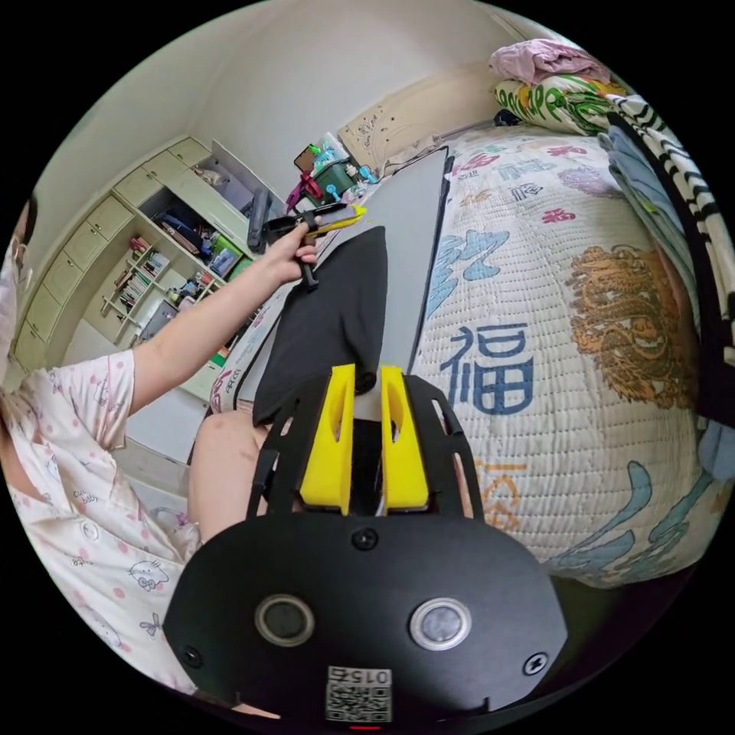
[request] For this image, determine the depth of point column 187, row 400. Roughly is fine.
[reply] That's 277 cm.
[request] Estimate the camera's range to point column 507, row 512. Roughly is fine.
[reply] Around 14 cm.
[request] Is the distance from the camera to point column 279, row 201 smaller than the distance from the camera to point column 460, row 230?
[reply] No.
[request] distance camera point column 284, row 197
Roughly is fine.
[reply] The camera is 256 cm from point column 284, row 197.
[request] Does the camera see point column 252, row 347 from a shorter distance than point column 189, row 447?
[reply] Yes.
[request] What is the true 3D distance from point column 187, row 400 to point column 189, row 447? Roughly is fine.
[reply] Roughly 80 cm in a straight line.
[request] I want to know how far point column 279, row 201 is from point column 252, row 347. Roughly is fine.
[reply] I'd say 329 cm.
